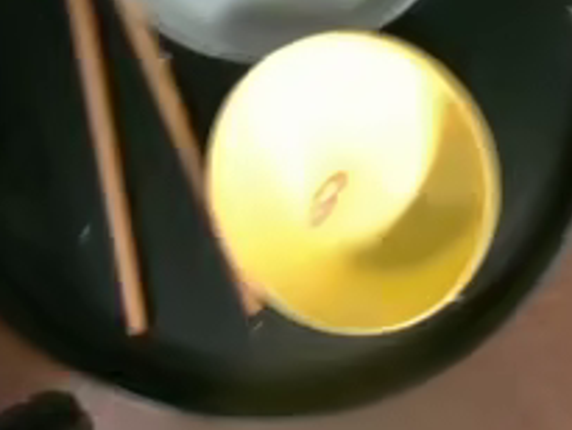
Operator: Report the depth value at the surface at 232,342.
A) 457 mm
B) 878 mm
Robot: A
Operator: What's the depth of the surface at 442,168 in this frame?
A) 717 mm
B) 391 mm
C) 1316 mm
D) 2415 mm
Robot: B
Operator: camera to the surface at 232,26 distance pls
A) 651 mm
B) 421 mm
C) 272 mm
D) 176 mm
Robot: B
